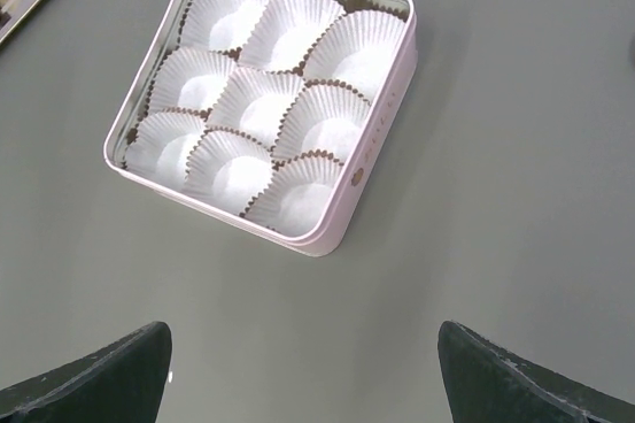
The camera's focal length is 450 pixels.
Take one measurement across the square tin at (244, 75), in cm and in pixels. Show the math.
Actual span ≈ 18.9 cm
Edge pixels: (154, 36), (385, 137)
Span in the image = √((385 − 154)² + (137 − 36)²) = 252 px
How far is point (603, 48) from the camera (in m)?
0.303
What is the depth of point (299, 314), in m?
0.330
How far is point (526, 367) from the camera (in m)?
0.102
